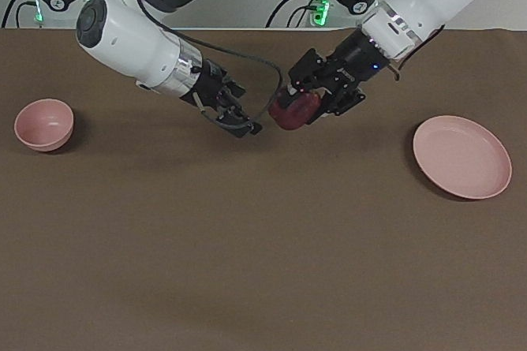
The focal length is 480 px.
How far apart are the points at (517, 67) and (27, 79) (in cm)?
118.0
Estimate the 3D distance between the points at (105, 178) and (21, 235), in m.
0.188
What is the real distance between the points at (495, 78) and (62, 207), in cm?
103.3
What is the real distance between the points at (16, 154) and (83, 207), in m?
0.198
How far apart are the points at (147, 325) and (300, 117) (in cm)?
43.1
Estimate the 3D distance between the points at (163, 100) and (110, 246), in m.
0.355
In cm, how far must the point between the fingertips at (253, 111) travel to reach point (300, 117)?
8.8
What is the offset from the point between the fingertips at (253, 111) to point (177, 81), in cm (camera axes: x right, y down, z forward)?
-12.7, -4.2, -14.6
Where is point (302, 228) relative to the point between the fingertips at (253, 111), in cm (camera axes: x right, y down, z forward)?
10.2, 22.2, 7.6
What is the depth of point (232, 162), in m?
1.011
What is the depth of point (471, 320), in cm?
82.9
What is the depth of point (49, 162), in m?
1.004
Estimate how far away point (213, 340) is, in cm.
79.8
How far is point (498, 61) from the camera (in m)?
1.185
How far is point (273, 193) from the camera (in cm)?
97.0
